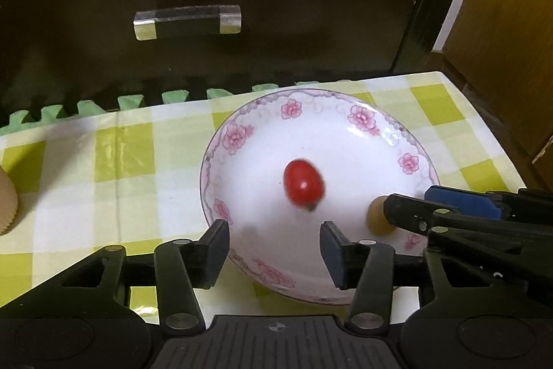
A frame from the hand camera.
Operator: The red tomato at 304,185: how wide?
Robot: 3.5 centimeters
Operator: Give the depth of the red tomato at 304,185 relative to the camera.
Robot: 22.7 centimeters
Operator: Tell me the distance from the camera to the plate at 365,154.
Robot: 27.0 centimeters
